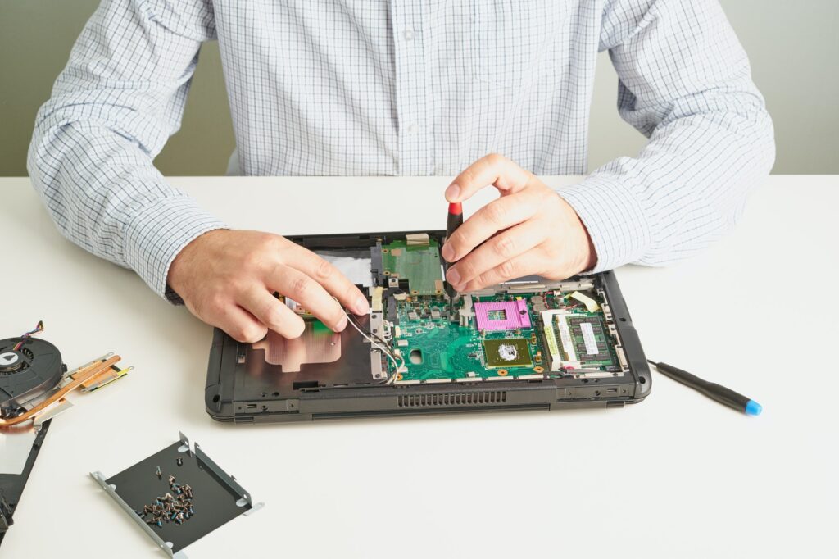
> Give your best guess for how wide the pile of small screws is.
4.3 centimetres
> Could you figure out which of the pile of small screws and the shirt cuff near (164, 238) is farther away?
the shirt cuff
